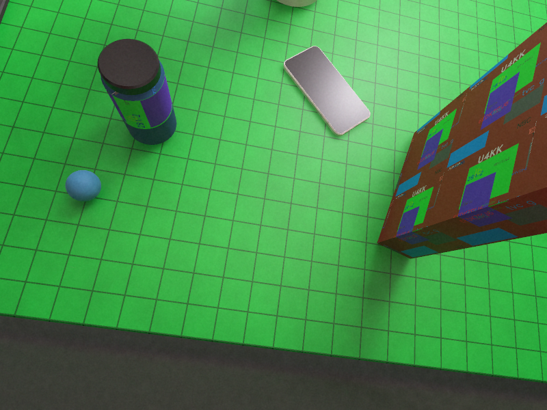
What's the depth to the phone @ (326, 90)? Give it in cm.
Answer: 53.3 cm
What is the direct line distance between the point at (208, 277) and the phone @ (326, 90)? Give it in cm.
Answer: 33.8 cm
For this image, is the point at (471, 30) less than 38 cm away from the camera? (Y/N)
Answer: N
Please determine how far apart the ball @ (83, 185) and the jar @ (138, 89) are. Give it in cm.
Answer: 14.5 cm
